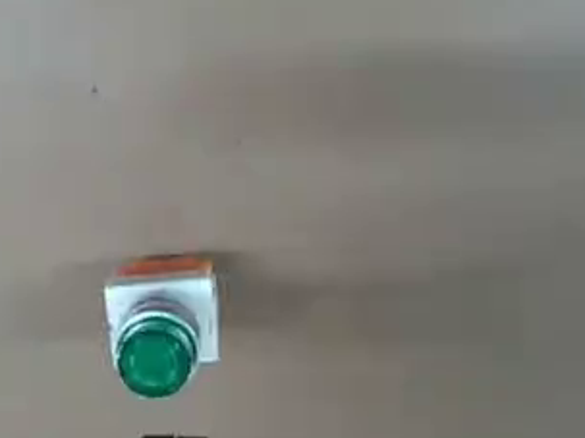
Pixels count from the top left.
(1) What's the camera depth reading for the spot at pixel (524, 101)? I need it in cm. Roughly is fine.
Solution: 29 cm
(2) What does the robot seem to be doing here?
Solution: Possibly approaching a small object
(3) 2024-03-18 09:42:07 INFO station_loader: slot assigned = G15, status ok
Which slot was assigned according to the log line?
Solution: The assigned slot was G15.
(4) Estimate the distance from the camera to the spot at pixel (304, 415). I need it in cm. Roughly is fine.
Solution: 31 cm
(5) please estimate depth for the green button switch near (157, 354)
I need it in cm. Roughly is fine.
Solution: 22 cm
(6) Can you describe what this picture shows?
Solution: A small white object with a round green top and an orange part sits on a plain greyish-brown surface, with soft shadows around it.
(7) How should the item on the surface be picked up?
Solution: Grip it gently by its sides
